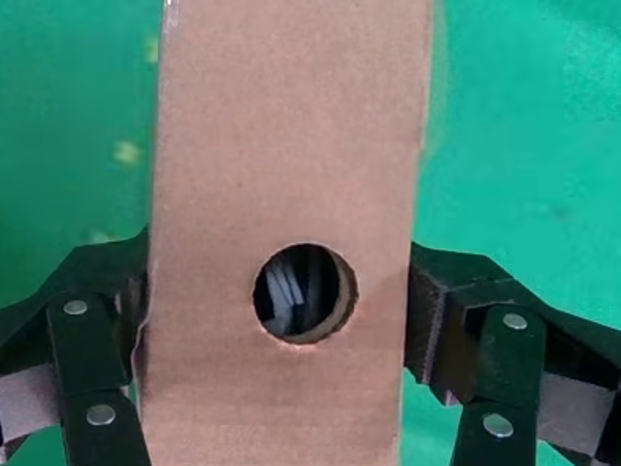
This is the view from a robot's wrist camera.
The box @ 294,135 sits 12.7 cm from the camera.
From the viewpoint of this photo, the spot at pixel 354,368 is 13.5 cm away.
Looking through the camera, the spot at pixel 294,218 is about 12.9 cm away.
The distance between the lens and the spot at pixel 124,206 is 38.6 cm.
The spot at pixel 138,52 and the box @ 294,135 are 28.6 cm apart.
